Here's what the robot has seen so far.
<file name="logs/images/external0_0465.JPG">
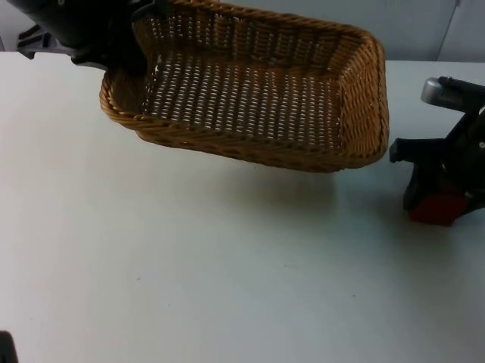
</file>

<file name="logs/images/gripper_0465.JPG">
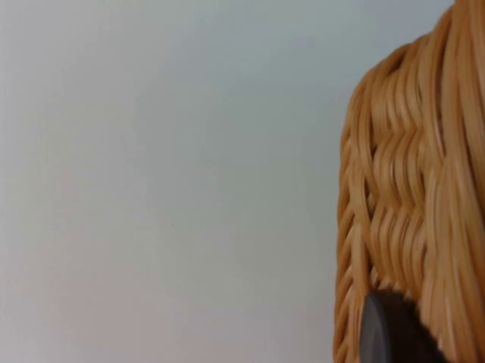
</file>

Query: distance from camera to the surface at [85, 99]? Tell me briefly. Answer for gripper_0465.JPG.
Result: Estimated at 246 mm.
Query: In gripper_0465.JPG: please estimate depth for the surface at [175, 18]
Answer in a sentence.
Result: The surface at [175, 18] sits about 274 mm away.
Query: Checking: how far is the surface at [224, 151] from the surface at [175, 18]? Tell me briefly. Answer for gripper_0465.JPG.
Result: Approximately 82 mm.
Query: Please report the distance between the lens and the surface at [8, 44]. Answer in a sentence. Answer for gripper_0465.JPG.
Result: The depth is 237 mm.
